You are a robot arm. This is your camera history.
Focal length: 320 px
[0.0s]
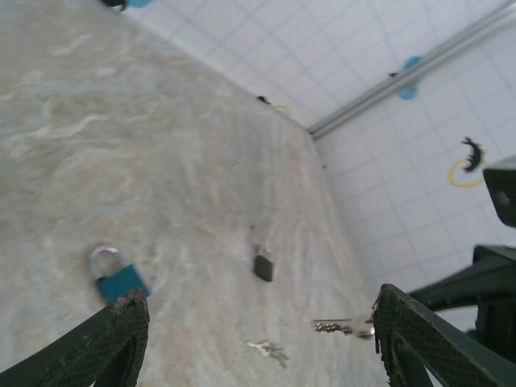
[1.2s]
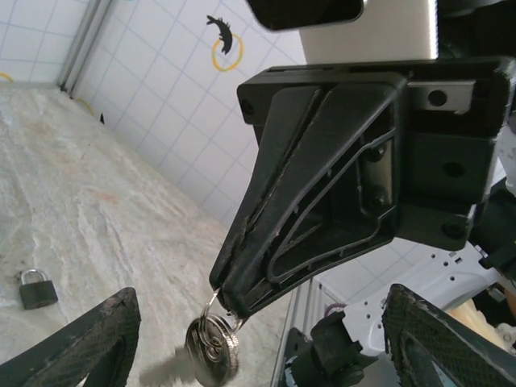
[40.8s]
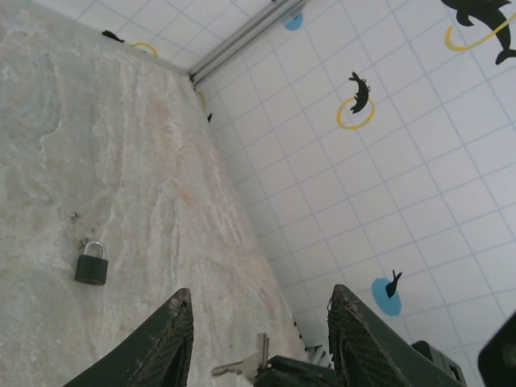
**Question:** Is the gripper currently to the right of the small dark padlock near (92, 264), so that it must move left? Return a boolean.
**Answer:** true

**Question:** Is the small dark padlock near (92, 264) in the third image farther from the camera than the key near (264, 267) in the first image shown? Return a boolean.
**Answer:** false

